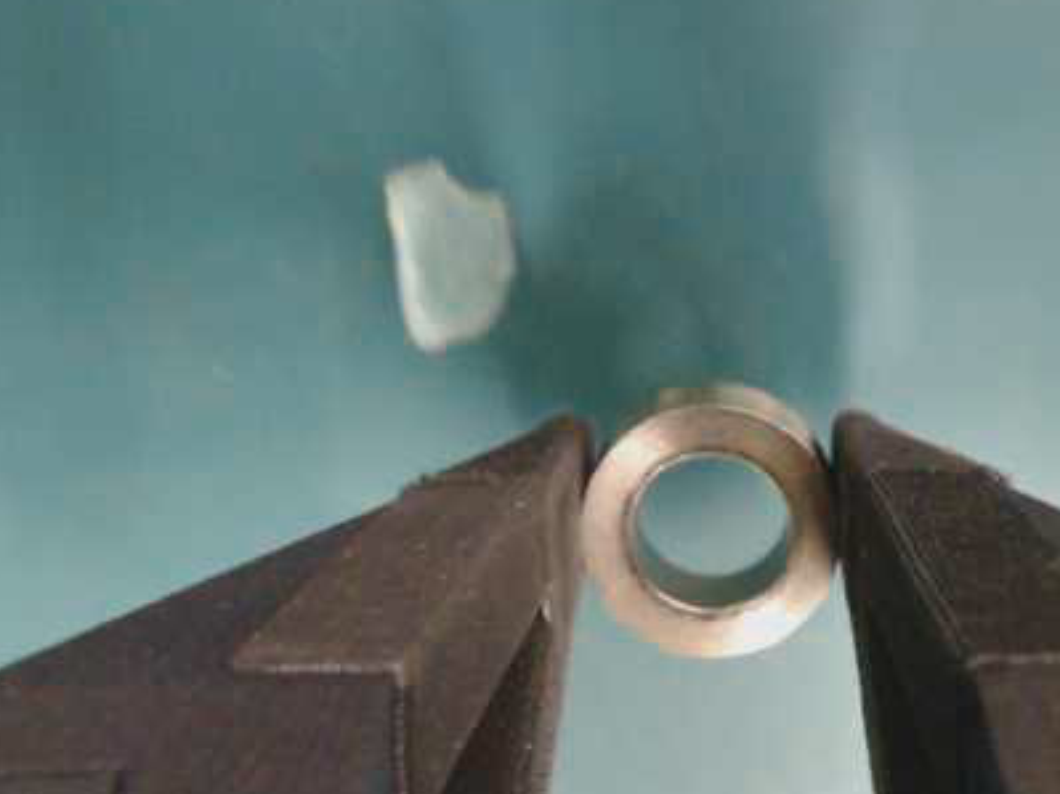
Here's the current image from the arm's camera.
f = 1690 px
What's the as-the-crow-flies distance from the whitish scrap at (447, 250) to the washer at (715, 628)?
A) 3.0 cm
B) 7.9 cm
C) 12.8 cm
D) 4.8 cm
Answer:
D
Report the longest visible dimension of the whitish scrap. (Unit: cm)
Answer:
1.9 cm
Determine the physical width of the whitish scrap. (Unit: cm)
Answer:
1.2 cm
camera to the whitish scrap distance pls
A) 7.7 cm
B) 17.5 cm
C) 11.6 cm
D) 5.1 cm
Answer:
B
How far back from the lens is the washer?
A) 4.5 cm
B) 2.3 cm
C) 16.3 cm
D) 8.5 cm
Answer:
C
